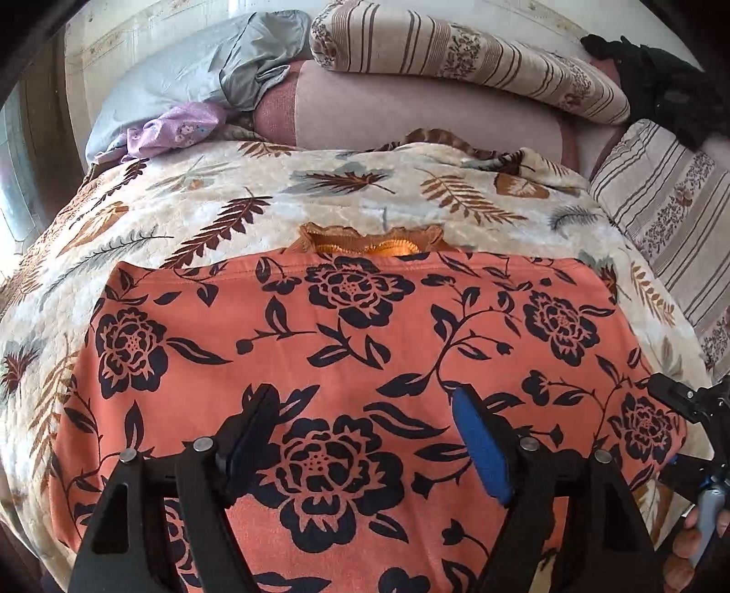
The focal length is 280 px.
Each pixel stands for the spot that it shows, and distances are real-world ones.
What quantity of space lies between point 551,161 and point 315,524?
725mm

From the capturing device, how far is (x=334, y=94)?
42.6 cm

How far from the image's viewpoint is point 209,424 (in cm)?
12.5

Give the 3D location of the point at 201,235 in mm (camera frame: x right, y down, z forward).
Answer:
(-186, -88, 273)

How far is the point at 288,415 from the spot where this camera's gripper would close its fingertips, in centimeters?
4.4

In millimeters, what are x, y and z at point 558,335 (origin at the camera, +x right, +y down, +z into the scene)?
(155, 19, 184)

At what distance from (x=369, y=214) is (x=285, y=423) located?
0.249m

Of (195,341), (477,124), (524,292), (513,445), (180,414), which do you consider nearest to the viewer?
(513,445)

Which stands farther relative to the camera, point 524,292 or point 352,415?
point 524,292

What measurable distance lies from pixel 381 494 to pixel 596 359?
0.192 m

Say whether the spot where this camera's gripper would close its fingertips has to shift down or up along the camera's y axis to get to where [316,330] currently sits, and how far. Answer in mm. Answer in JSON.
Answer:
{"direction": "up", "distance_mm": 23}

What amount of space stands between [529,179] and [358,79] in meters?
0.404

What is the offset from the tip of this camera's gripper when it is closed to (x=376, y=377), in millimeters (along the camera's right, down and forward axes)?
(7, 2, 26)

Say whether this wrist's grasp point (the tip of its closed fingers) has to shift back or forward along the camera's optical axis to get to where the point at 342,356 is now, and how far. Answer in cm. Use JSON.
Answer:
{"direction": "forward", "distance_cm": 3.4}

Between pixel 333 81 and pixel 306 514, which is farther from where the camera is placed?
pixel 333 81

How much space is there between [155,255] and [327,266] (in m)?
0.208

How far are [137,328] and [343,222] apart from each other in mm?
229

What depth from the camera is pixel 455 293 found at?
8.12 inches

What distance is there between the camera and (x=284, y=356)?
160 millimetres

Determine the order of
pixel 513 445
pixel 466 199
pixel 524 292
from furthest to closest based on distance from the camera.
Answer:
pixel 466 199
pixel 524 292
pixel 513 445

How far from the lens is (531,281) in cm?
23.0

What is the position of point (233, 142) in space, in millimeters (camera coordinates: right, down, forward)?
(-257, -334, 432)

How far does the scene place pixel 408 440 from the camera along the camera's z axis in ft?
0.428

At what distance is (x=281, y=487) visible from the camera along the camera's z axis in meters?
0.108

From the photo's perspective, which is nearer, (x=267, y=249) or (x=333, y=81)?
(x=267, y=249)

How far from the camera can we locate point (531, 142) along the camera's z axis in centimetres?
46.4

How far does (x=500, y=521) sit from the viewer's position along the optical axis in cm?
9.8
